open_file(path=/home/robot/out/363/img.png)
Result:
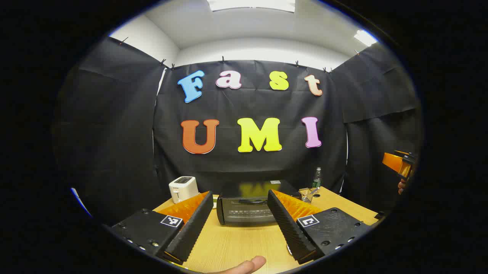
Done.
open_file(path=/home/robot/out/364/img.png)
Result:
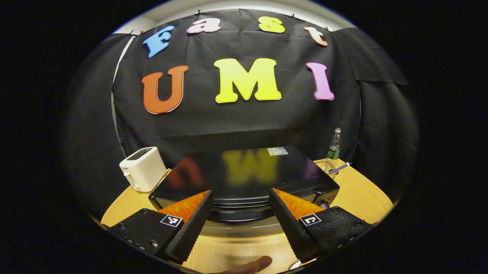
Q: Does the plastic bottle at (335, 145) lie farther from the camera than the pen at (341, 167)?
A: yes
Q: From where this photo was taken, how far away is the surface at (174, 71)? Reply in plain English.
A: The distance between the camera and the surface at (174, 71) comes out to 45.7 centimetres.
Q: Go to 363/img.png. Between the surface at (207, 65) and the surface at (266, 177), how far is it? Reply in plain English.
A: Measured in 3D, the distance from the surface at (266, 177) to the surface at (207, 65) is 120.8 centimetres.
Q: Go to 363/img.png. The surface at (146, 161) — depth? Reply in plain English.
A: The surface at (146, 161) has a depth from the camera of 68.7 centimetres.
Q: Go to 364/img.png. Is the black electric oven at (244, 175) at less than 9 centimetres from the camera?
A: no
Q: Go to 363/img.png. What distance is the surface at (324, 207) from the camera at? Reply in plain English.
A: Judging by eye, the surface at (324, 207) is 42.5 centimetres from the camera.
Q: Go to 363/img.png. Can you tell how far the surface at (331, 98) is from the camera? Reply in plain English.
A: The surface at (331, 98) has a depth from the camera of 86.5 centimetres.
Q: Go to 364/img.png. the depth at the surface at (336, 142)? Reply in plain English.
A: The range from the camera to the surface at (336, 142) is 38.8 centimetres.
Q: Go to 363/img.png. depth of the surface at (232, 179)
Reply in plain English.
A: The distance between the lens and the surface at (232, 179) is 80.8 centimetres.
